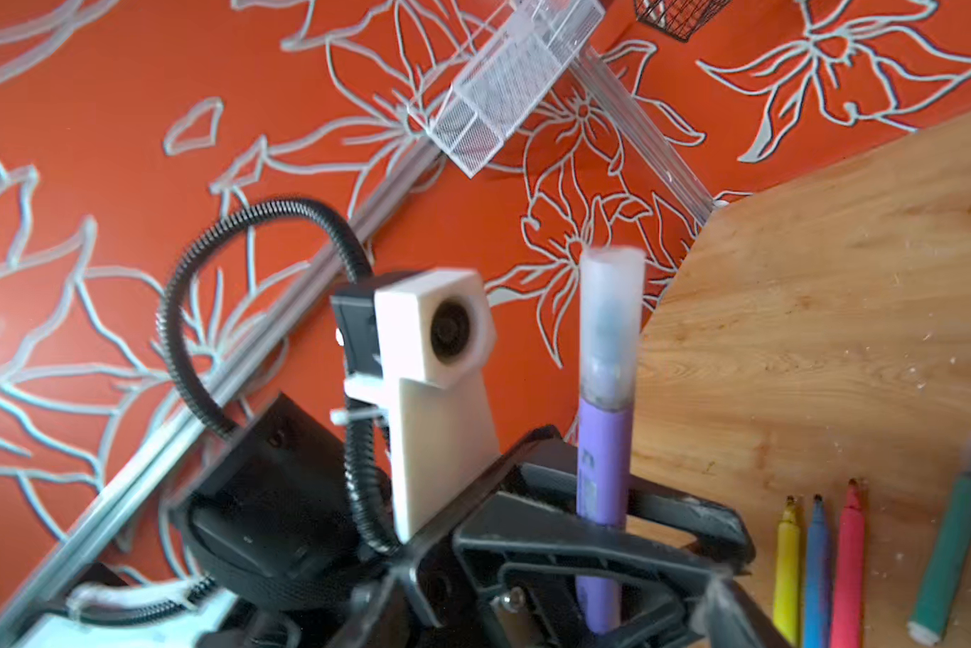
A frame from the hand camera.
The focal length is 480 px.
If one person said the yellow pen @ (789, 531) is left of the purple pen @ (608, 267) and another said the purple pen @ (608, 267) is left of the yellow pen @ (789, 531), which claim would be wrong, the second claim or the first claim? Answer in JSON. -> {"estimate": "the first claim"}
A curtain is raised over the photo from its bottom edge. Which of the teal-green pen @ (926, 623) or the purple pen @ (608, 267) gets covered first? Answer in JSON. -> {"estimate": "the teal-green pen"}
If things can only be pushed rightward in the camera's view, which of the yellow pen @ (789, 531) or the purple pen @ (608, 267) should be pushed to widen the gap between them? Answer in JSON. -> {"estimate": "the yellow pen"}
